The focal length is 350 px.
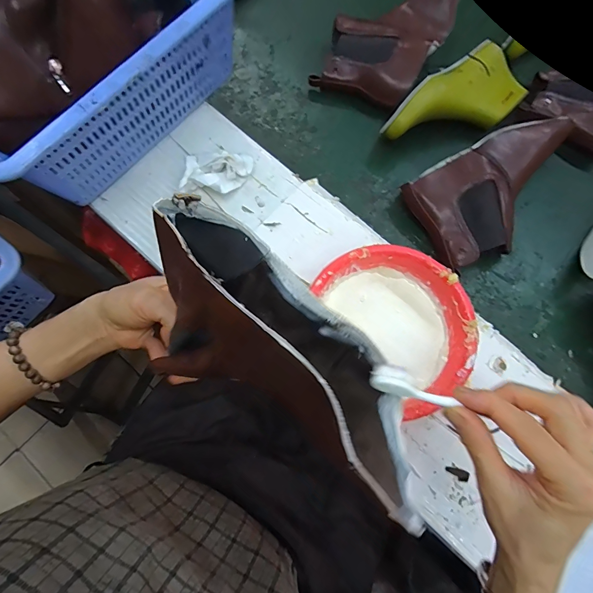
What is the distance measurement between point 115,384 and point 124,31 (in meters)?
1.01

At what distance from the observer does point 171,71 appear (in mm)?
426

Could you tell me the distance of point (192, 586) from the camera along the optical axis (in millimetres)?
223

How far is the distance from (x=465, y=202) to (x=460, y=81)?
204 millimetres

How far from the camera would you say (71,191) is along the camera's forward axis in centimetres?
44.4

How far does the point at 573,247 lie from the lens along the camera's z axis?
21.03 inches

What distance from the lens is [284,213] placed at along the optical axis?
19.55 inches

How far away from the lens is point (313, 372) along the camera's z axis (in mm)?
164

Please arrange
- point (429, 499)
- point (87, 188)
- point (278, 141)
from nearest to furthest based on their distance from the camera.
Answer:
point (429, 499)
point (87, 188)
point (278, 141)

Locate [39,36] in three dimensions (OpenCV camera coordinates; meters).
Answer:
(-0.275, -0.278, 0.374)

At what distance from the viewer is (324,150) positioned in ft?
1.89

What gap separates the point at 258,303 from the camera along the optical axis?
24.3cm

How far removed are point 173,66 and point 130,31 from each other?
0.252 feet

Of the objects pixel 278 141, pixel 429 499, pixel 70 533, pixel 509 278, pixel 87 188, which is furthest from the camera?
pixel 278 141

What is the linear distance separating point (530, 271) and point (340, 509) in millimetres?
434

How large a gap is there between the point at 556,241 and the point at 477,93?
0.26 meters

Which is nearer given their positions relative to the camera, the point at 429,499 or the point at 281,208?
the point at 429,499

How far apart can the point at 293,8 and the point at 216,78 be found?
0.28 meters

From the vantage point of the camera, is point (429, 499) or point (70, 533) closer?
point (70, 533)

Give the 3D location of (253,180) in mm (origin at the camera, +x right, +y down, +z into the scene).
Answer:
(-62, -169, 506)

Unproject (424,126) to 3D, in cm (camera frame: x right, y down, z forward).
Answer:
(21.2, -28.1, 57.7)

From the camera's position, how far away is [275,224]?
0.49m

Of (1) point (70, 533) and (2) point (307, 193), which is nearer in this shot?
(1) point (70, 533)
